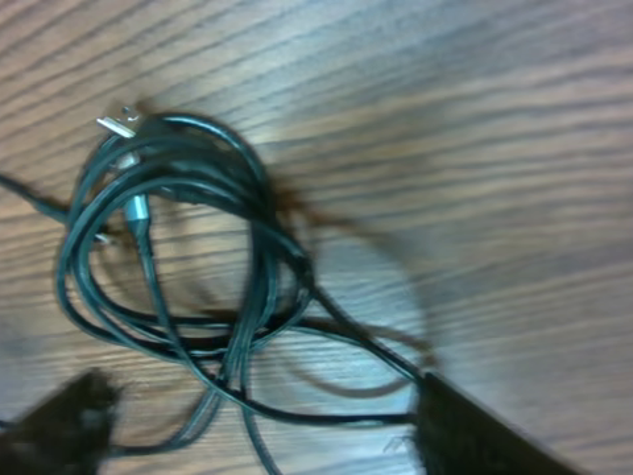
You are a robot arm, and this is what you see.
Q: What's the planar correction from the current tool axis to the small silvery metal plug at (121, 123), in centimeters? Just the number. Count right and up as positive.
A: -6.3, 4.0
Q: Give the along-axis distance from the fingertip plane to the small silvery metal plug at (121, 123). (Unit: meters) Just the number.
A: 0.109
